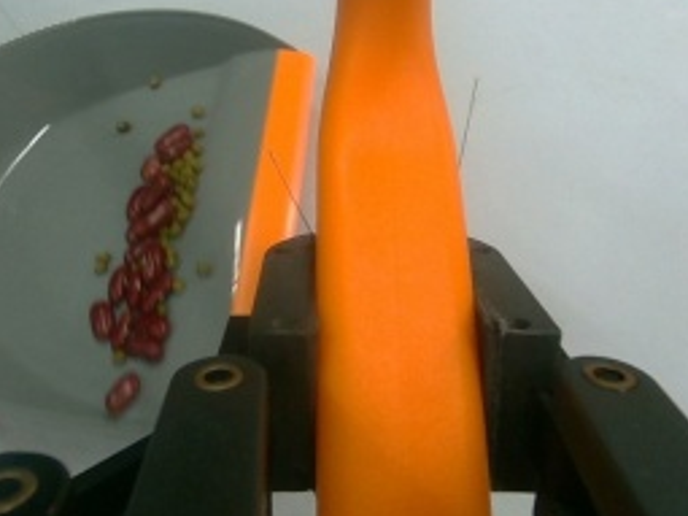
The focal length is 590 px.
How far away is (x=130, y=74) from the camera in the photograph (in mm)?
261

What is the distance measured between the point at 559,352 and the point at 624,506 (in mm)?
25

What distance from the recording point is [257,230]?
0.212 m

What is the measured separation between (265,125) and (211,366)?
178 mm

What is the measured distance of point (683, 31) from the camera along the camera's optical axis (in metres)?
0.297

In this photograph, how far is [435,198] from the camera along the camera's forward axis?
0.298ft

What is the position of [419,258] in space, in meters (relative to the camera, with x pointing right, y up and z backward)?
(0.011, 0.000, -0.086)

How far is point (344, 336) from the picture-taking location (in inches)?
3.20

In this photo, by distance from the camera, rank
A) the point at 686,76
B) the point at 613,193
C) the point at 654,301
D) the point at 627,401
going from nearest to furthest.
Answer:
the point at 627,401, the point at 654,301, the point at 613,193, the point at 686,76

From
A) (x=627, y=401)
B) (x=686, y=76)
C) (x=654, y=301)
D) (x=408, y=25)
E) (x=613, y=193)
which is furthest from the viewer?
(x=686, y=76)

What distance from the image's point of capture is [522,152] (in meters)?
0.258

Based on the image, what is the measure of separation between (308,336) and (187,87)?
8.53 inches

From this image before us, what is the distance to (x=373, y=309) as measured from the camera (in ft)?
0.272

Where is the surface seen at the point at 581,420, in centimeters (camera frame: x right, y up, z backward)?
(2.6, -1.8, -6.5)

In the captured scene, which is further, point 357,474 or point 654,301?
point 654,301

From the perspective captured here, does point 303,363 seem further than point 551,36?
No

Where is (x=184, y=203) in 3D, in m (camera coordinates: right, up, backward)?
(-0.064, 0.022, -0.233)

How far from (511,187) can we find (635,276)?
0.194 feet

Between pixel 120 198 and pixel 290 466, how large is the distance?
18.9 cm

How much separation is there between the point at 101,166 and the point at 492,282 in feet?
0.681

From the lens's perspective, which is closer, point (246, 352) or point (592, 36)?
point (246, 352)

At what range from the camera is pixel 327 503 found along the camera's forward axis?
0.075m

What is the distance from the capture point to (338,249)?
8.7 cm
